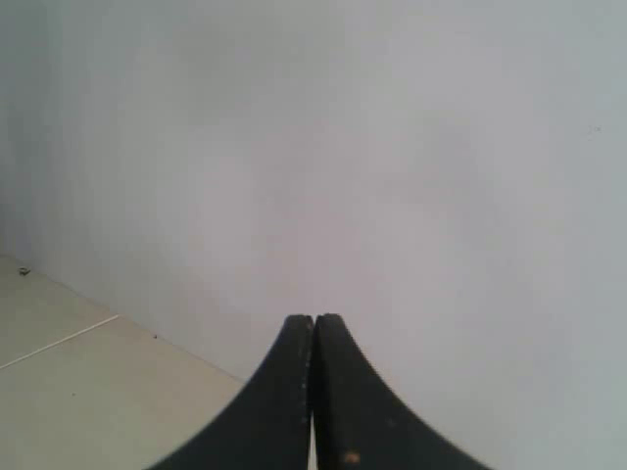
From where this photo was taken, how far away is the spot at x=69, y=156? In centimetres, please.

97.2 cm.

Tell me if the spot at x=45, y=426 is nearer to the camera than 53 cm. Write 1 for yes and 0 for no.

0

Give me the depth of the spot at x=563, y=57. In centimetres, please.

45.1 cm.

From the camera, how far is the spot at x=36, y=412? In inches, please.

30.9 in.

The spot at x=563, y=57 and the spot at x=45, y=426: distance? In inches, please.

33.9 in.

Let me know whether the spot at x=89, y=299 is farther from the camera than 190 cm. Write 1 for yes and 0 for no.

0

